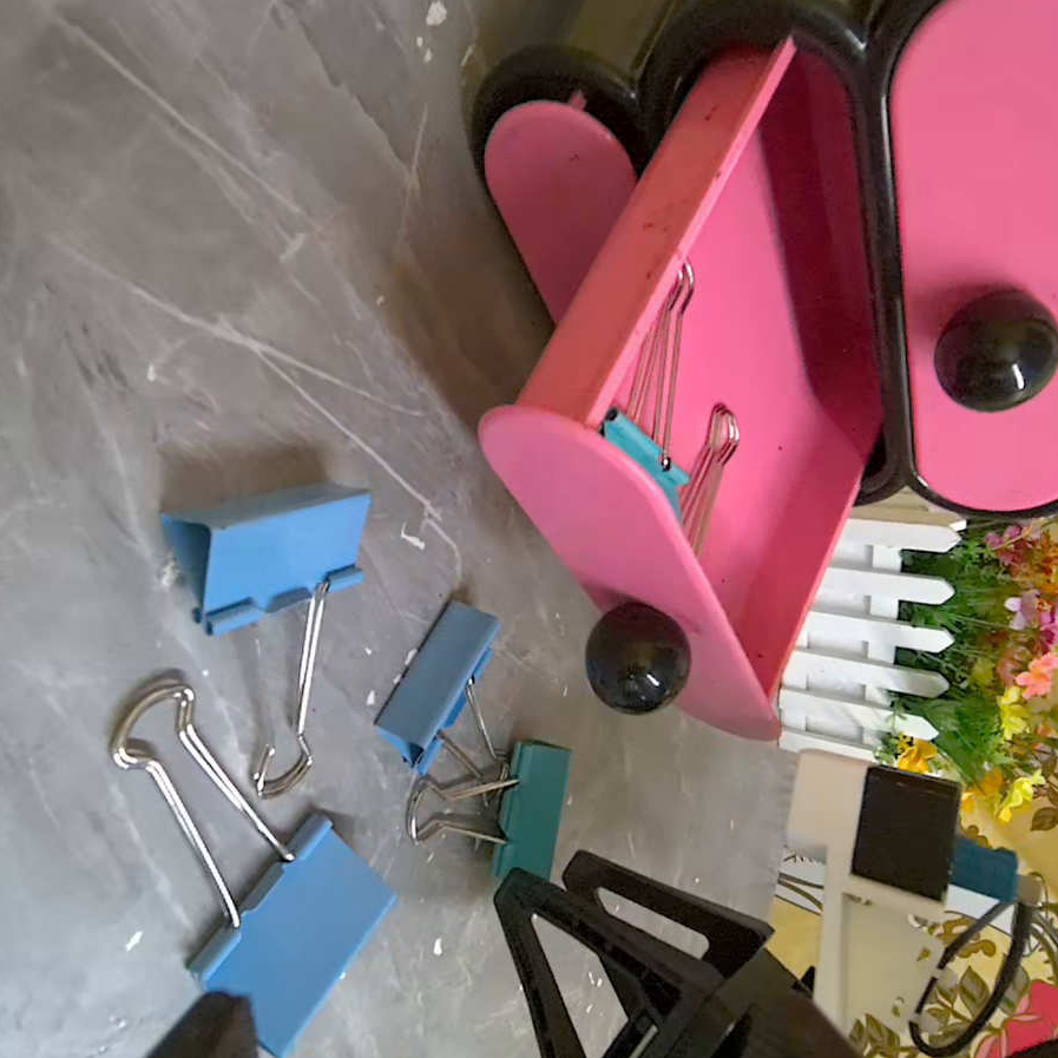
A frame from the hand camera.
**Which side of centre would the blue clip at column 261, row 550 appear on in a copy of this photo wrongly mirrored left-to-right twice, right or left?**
left

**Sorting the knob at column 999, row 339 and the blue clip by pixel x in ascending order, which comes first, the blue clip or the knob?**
the blue clip

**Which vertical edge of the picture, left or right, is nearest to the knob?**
right

